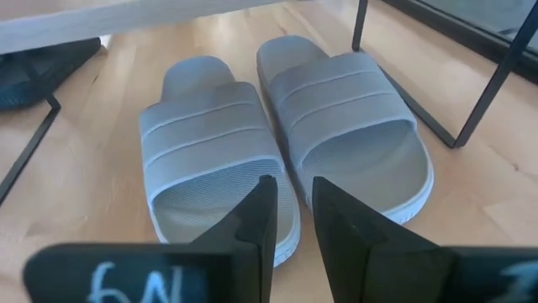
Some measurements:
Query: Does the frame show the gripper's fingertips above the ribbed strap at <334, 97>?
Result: No.
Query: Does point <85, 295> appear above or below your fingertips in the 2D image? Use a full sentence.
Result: Point <85, 295> appears below the fingertips in the 2D image.
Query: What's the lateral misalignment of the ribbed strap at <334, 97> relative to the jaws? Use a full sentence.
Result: With respect to the gripper tips, the lateral displacement of the ribbed strap at <334, 97> is 4cm right.
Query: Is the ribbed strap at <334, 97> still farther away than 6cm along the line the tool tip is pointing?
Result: Yes.
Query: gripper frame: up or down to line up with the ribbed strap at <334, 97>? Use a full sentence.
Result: In the tool frame, the vertical direction toward the ribbed strap at <334, 97> is up.
